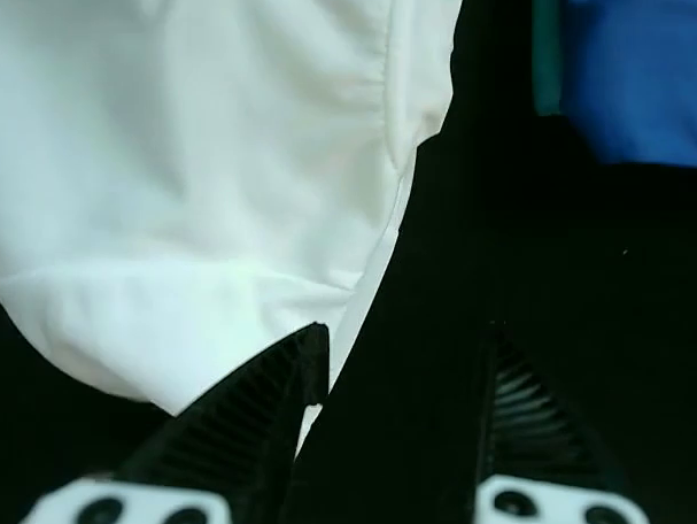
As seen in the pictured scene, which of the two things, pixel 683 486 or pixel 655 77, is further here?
pixel 683 486

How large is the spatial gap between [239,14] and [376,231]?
0.319ft

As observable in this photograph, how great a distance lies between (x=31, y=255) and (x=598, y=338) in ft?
0.783

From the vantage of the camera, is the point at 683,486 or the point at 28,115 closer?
the point at 28,115

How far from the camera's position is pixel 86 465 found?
0.211 m

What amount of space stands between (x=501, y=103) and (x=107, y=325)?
0.588 feet

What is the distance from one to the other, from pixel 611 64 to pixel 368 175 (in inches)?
3.77

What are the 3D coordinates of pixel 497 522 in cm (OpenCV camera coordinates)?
(2.1, 3.6, 7.2)

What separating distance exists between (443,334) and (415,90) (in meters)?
0.103

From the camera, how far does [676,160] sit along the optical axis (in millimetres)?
187

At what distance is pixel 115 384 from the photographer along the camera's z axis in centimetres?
20.3

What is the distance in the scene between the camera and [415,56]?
20.5 centimetres

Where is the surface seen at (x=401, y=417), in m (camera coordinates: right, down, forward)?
(0.023, 0.069, 0.227)

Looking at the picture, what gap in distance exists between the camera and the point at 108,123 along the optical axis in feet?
0.650

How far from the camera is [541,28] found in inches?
8.15

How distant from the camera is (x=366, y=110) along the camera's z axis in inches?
8.11

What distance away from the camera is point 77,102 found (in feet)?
0.645

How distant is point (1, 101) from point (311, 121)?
11.3cm

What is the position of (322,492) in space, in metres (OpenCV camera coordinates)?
(-0.011, 0.100, 0.225)

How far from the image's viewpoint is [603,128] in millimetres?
187
